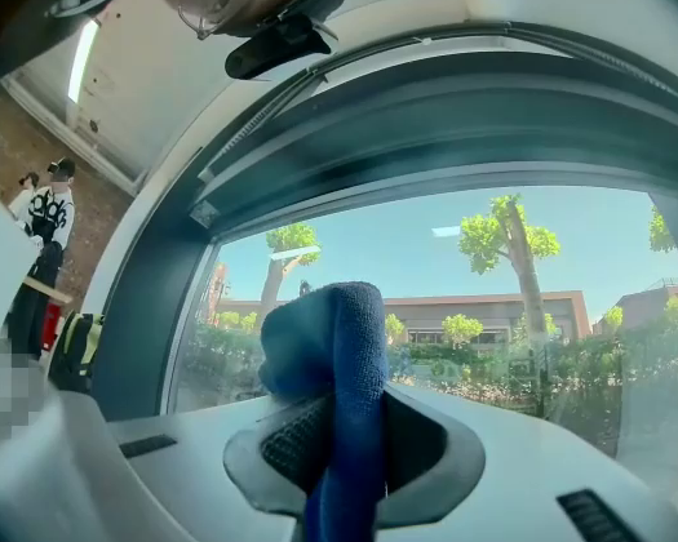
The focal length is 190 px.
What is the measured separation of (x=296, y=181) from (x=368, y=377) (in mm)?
232

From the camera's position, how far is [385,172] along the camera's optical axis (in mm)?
187

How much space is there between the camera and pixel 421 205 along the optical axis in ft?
0.637

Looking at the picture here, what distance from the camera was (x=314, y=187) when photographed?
0.226 metres

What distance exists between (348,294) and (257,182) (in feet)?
0.744

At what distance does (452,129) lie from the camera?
14.9cm

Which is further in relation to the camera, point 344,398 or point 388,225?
point 388,225

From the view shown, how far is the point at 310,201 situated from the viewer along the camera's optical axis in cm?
24.0

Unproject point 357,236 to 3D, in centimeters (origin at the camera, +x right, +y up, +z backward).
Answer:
(2.0, 3.9, -21.9)

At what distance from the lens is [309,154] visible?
0.661 feet

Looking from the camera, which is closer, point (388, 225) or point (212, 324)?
point (388, 225)

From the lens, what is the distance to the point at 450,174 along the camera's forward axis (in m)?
0.166

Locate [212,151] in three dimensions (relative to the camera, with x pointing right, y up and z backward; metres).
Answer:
(-0.266, 0.251, -0.345)

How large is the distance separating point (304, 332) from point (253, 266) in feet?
0.698

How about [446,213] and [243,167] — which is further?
[243,167]

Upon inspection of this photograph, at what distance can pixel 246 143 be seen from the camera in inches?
10.01

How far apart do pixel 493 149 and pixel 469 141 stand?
0.96 inches
